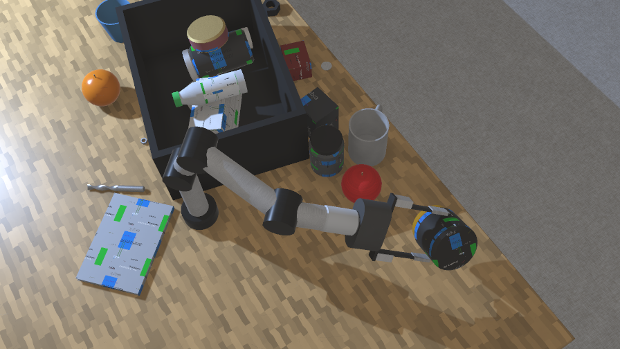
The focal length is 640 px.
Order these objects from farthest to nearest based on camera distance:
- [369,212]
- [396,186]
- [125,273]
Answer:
[396,186] > [125,273] > [369,212]

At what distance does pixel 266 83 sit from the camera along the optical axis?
1476 millimetres

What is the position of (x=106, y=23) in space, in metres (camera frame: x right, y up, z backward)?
(-0.469, 0.347, -1.484)

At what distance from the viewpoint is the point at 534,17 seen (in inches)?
106.44

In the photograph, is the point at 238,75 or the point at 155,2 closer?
the point at 238,75

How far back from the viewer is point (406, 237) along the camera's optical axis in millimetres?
1281

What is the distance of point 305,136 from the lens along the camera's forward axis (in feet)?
4.26

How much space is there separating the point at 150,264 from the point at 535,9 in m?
2.12

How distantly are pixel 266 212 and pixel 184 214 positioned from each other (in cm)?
29.5

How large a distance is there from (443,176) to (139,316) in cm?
141.6

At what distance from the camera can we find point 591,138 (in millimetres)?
2408

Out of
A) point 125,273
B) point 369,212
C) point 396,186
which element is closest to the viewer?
point 369,212

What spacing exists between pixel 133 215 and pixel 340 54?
153.0 cm

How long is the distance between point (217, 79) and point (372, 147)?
1.112 feet

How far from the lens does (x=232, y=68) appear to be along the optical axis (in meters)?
1.42

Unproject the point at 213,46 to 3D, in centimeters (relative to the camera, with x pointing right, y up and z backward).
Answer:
(-20.4, 26.9, -136.0)

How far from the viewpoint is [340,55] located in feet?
8.68

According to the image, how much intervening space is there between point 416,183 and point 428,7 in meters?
1.62

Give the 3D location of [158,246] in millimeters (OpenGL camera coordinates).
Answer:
(-302, -143, -1288)

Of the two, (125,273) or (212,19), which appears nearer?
(125,273)

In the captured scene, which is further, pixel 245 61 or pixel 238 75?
pixel 245 61

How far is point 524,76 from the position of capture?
255.8 centimetres

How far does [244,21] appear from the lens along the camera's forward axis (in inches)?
59.90
